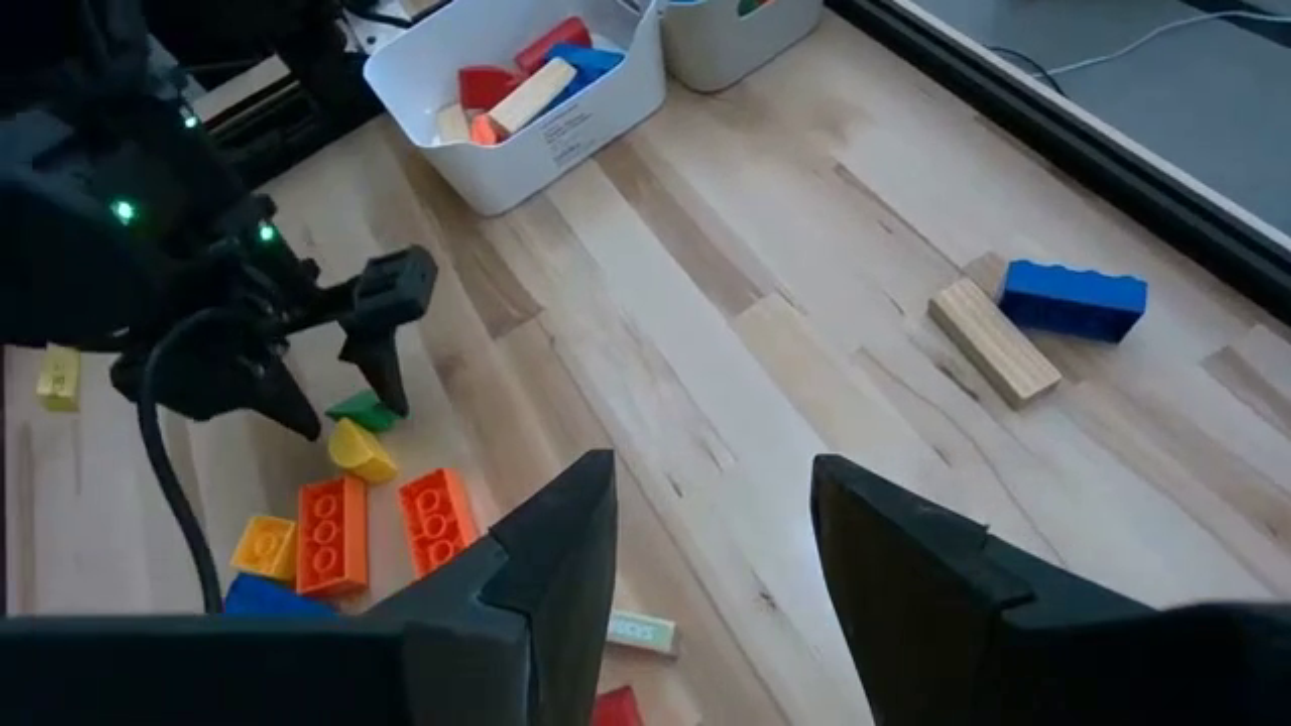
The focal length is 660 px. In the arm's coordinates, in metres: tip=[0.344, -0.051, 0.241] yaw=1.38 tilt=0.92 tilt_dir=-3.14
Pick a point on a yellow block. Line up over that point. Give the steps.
Yellow block: at (360, 456)
Where the gripper would land: (800, 660)
Error right in the image ≈ -0.241 m
Error up in the image ≈ 0.110 m
Image right, in the arm's axes = (cos(yaw), sin(yaw)) = (cos(1.38), sin(1.38)) = (0.190, 0.982)
Image up, in the arm's axes = (-sin(yaw), cos(yaw)) = (-0.982, 0.190)
Move = error right · image right + error up · image up = -0.241 · (0.190, 0.982) + 0.110 · (-0.982, 0.190) = (-0.154, -0.216) m
Target = tip + move = (0.344, -0.051) + (-0.154, -0.216) = (0.190, -0.267) m
Length of the move = √((-0.154)² + (-0.216)²) = 0.265 m
Lined up before the move (within 0.02 m)? 0.265 ≥ 0.02, so no
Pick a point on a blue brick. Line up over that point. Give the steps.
Blue brick: at (1086, 303)
Where the gripper would land: (800, 660)
Error right in the image ≈ 0.161 m
Error up in the image ≈ 0.158 m
Image right, in the arm's axes = (cos(yaw), sin(yaw)) = (cos(1.38), sin(1.38)) = (0.190, 0.982)
Image up, in the arm's axes = (-sin(yaw), cos(yaw)) = (-0.982, 0.190)
Move = error right · image right + error up · image up = 0.161 · (0.190, 0.982) + 0.158 · (-0.982, 0.190) = (-0.125, 0.188) m
Target = tip + move = (0.344, -0.051) + (-0.125, 0.188) = (0.219, 0.137) m
Length of the move = √((-0.125)² + 0.188²) = 0.226 m
Lined up before the move (within 0.02 m)? 0.226 ≥ 0.02, so no
